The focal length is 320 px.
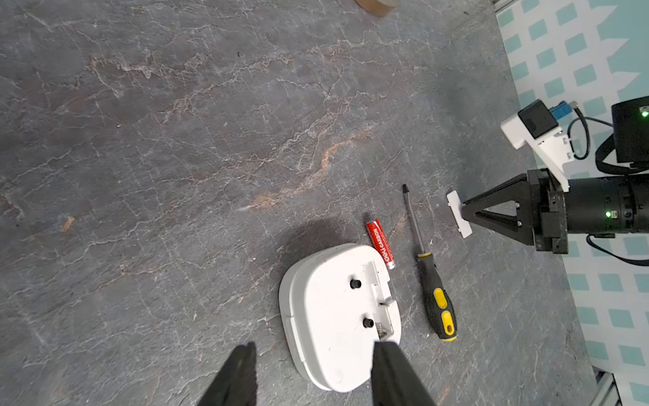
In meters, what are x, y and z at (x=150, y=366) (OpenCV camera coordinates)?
(-0.106, 0.092, 0.196)

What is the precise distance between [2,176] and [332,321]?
21.6 cm

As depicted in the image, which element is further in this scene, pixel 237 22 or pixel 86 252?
pixel 237 22

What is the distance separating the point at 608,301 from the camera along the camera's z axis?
2.074ft

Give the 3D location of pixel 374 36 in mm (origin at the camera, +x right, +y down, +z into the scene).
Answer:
(61, -194, 389)

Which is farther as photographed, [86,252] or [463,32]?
[463,32]

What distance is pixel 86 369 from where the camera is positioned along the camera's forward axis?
0.178 m

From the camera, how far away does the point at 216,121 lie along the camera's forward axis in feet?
0.808

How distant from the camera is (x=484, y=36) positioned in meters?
0.593

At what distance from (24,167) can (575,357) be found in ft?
2.433

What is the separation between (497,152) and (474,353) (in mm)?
299

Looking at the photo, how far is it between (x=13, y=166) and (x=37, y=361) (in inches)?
3.91

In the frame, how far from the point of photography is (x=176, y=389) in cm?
20.3

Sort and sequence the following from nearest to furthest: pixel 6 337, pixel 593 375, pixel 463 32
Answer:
pixel 6 337
pixel 463 32
pixel 593 375

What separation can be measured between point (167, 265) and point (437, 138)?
0.359 metres

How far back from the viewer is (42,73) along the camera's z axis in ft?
0.601

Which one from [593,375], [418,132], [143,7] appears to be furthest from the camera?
[593,375]

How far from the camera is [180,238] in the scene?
0.217m

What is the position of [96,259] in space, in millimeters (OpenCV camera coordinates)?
(-136, 31, 187)

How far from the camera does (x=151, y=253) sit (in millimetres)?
205

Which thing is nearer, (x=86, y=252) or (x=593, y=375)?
(x=86, y=252)

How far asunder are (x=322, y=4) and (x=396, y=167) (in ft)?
0.620

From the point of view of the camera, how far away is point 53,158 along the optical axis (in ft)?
0.593
